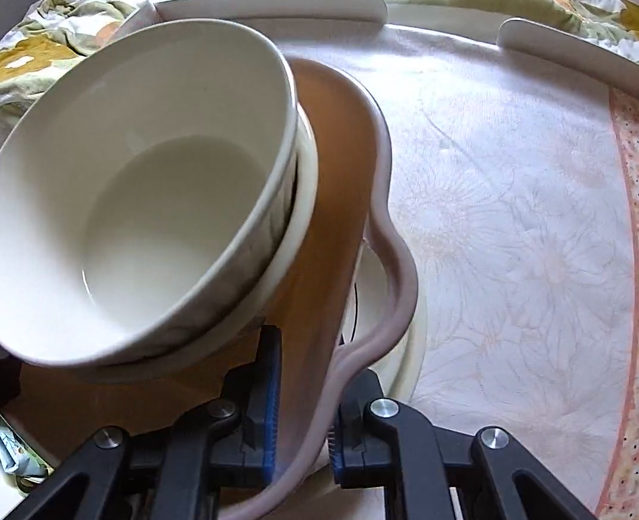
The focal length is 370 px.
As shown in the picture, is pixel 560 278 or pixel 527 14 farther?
pixel 527 14

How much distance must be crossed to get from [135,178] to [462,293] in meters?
0.17

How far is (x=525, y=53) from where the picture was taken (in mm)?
245

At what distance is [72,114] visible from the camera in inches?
4.51

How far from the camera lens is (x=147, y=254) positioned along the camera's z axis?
0.395ft

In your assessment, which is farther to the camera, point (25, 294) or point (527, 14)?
point (527, 14)

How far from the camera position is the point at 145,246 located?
0.12 metres

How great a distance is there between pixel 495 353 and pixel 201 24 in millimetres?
202

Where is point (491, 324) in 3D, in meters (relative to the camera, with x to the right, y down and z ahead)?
(0.093, 0.035, 0.178)

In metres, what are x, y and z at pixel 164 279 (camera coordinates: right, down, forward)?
(-0.052, 0.007, 0.114)

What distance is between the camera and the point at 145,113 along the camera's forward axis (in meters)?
0.13

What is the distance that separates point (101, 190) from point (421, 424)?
5.74 inches

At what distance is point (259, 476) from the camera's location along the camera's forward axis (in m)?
0.07

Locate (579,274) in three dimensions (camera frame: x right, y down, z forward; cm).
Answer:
(15.8, 1.1, 17.8)

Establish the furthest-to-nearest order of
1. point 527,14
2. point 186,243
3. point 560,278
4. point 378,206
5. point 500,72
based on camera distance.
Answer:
1. point 527,14
2. point 500,72
3. point 560,278
4. point 186,243
5. point 378,206

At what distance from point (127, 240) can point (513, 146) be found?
237mm

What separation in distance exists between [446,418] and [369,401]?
10.5 cm

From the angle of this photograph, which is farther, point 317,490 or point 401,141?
point 401,141

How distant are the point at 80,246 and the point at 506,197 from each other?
231 millimetres

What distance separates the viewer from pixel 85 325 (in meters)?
0.11

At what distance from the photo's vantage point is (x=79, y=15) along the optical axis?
0.67 metres

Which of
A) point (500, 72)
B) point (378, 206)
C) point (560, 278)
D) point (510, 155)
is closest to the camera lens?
point (378, 206)

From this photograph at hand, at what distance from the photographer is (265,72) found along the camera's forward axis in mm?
105
